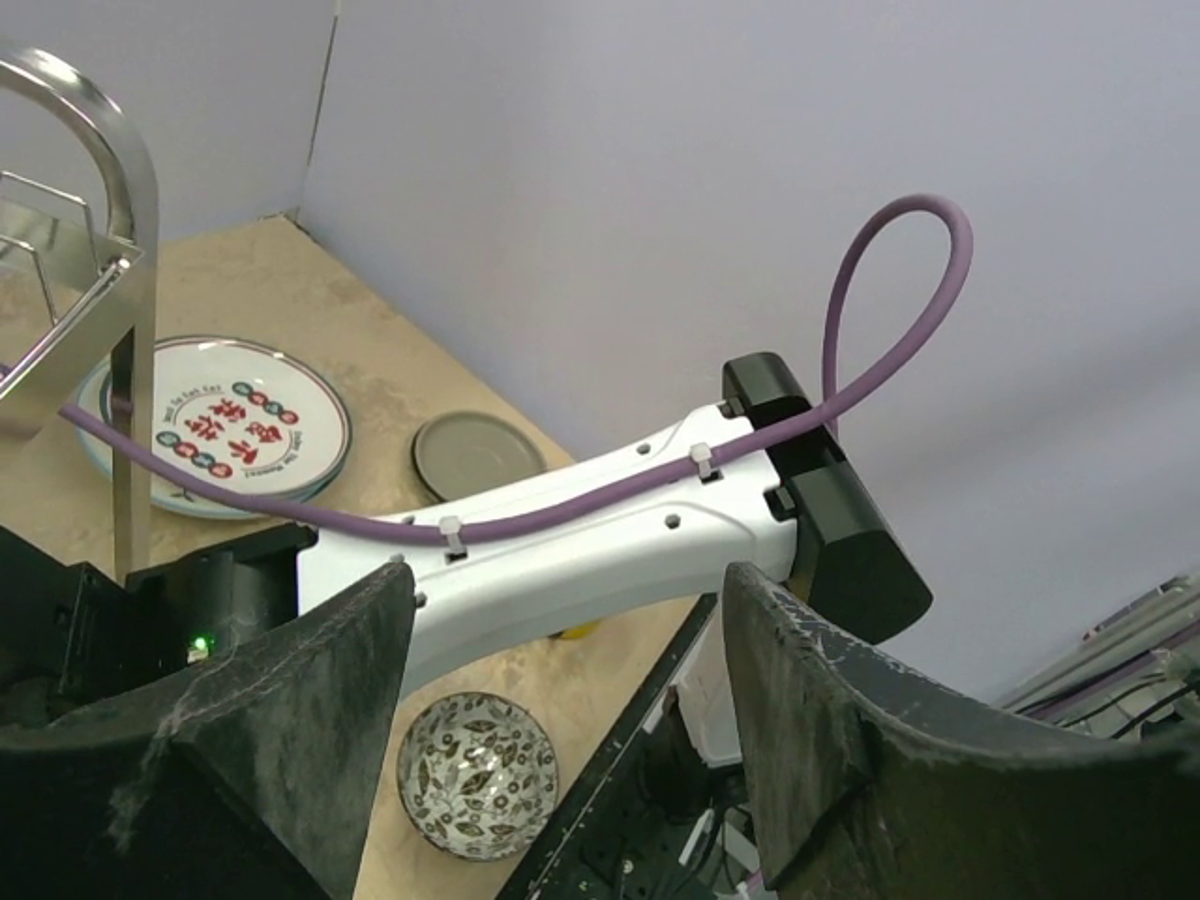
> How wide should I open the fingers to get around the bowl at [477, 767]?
11.4 cm
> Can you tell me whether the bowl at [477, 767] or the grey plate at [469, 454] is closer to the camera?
the bowl
